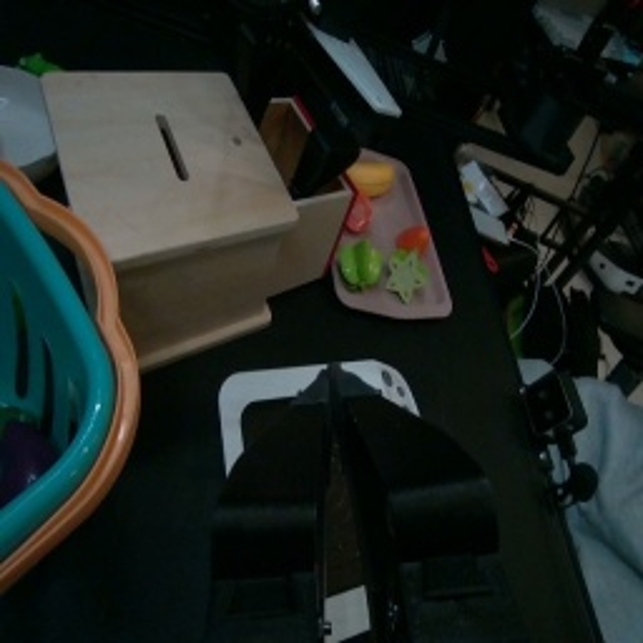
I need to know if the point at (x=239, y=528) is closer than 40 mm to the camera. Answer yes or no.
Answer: No.
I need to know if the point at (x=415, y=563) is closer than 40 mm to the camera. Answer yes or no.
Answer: No.
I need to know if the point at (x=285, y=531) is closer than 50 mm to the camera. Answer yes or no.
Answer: No.
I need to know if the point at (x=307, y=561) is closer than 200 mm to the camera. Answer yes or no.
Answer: Yes.
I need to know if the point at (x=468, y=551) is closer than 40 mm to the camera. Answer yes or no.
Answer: No.
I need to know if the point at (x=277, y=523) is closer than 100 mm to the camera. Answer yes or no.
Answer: Yes.
